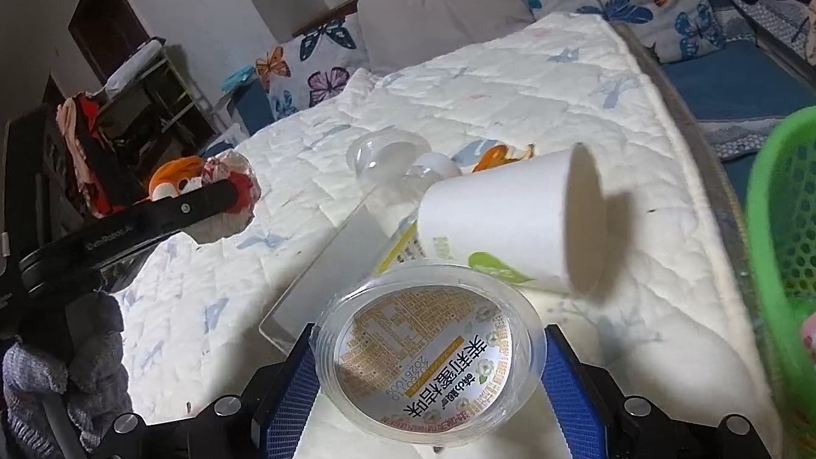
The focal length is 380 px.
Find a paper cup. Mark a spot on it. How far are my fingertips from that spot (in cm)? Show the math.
Where the fingertips would meet: at (435, 336), depth: about 12.9 cm
Paper cup: at (525, 223), depth: about 14.9 cm
Ahead = object depth - fingertip depth = 14.9 - 12.9 = 2.0 cm
Right of the fingertips: about 3.7 cm
Down from the fingertips: about -4.0 cm
Distance = sqrt(ahead^2 + right^2 + down^2) = sqrt(2.0^2 + 3.7^2 + (-4.0)^2) = 5.8 cm
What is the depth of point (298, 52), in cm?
122.1
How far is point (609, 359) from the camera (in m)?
0.147
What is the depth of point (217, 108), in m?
1.703
